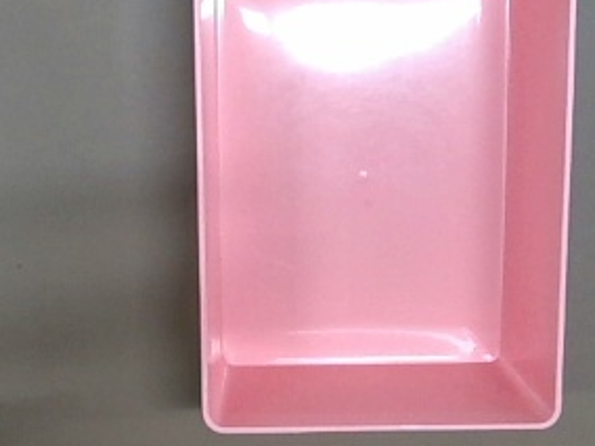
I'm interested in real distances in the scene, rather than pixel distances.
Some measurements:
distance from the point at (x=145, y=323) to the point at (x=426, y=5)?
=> 327 mm
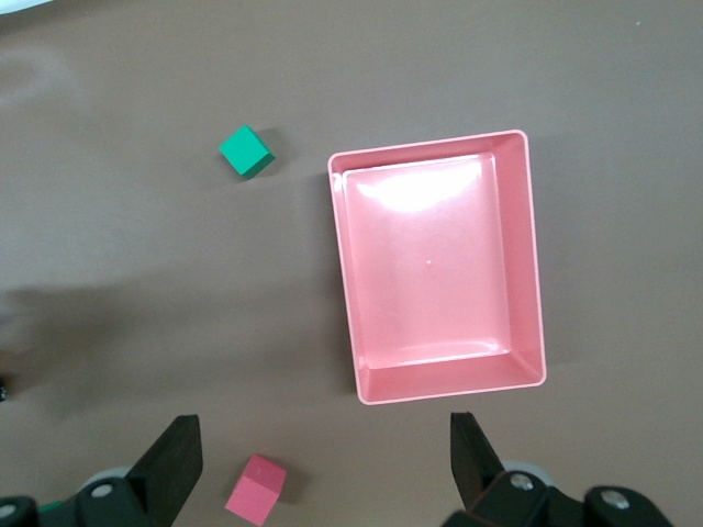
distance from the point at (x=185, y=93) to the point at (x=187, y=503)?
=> 639 mm
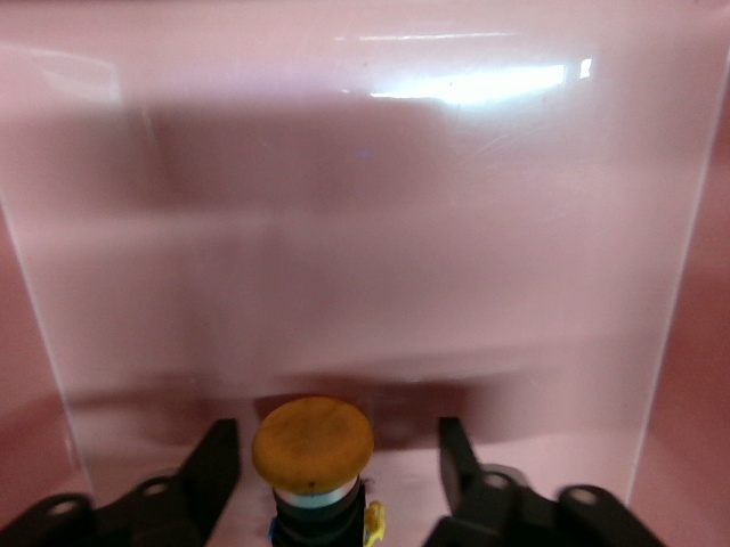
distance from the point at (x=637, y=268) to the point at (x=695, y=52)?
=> 62 mm
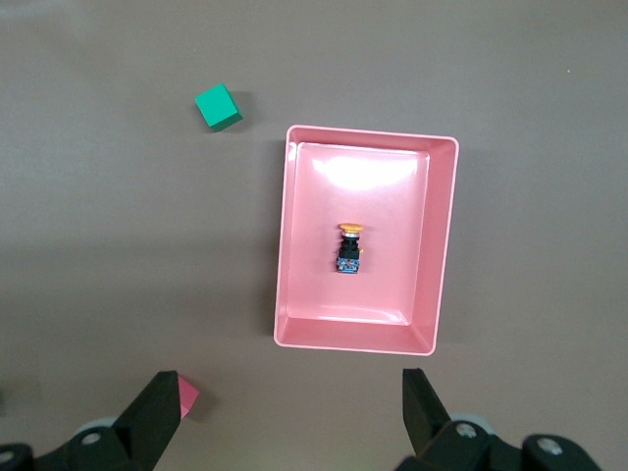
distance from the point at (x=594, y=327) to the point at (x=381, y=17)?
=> 643 mm
